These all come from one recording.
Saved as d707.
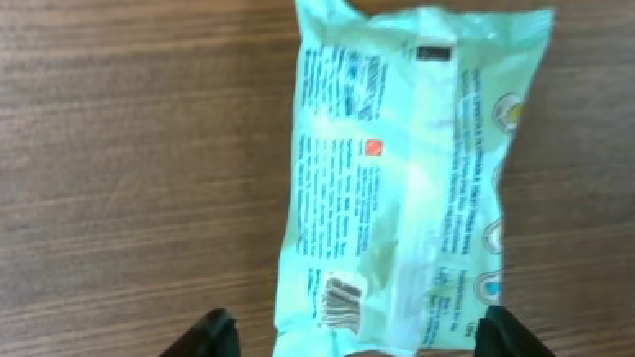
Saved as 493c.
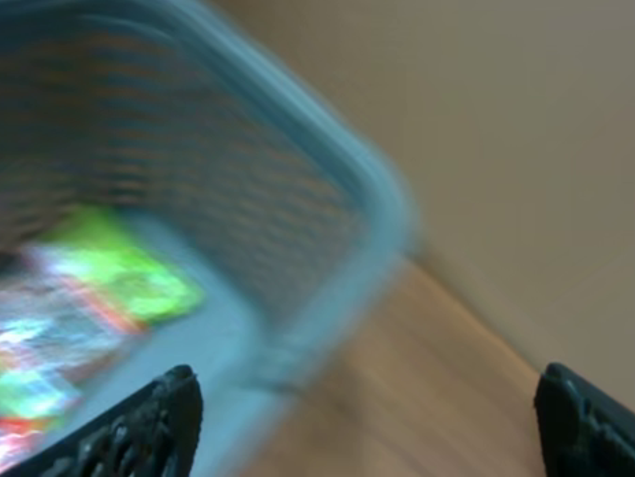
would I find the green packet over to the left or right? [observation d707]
right

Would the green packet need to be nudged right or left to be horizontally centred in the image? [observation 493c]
right

